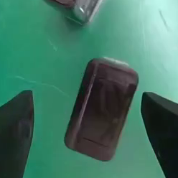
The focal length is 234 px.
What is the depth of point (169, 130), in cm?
8.4
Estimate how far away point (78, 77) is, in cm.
22.3
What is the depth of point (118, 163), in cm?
21.7
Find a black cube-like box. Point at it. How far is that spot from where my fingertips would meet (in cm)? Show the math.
Where the fingertips would meet: pixel (90, 101), depth ~ 10.9 cm
Black cube-like box: pixel (102, 106), depth ~ 13.3 cm
Ahead = object depth - fingertip depth = 13.3 - 10.9 = 2.4 cm
Right of the fingertips ~ 0.9 cm
Down from the fingertips ~ 0.7 cm
Straight-line distance = sqrt(ahead**2 + right**2 + down**2) = sqrt(2.4**2 + 0.9**2 + 0.7**2) = 2.7 cm
